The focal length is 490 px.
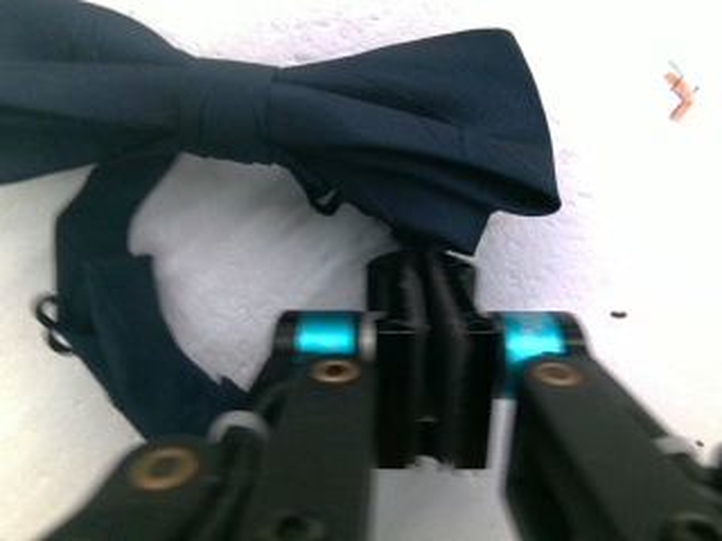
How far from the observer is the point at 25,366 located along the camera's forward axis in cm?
11.5

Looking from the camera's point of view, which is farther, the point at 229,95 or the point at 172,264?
the point at 172,264

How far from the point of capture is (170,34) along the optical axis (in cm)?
11.4

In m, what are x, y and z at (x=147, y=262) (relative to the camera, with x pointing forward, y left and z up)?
(0.113, 0.049, 0.002)

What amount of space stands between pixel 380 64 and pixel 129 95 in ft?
0.152

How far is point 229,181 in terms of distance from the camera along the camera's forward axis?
0.374 ft

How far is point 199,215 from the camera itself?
0.374ft

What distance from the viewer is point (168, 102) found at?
0.089 meters

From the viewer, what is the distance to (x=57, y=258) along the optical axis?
0.112 metres

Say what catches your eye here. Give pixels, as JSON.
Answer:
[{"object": "dark navy bow tie", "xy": [233, 102]}]

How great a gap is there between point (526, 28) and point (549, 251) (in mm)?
52

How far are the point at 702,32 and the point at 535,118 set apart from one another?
5.8 cm

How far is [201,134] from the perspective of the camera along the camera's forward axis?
0.300 ft

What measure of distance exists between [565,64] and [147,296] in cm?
11.0

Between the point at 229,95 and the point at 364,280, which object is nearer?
the point at 229,95

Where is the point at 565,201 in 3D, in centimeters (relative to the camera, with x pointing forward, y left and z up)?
(11.2, -4.7, 1.6)

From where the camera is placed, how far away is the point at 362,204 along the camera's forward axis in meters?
0.093
